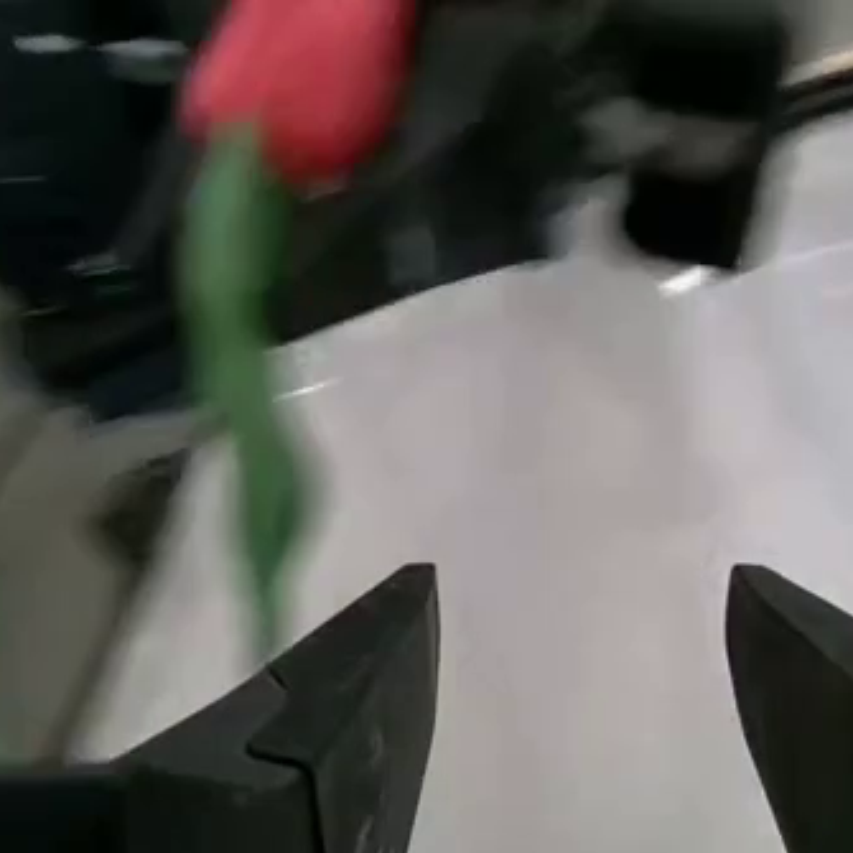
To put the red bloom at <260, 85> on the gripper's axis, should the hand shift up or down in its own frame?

up

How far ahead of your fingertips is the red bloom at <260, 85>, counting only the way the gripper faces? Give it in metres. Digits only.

0.086

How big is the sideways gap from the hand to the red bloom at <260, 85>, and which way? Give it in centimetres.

left 6.0

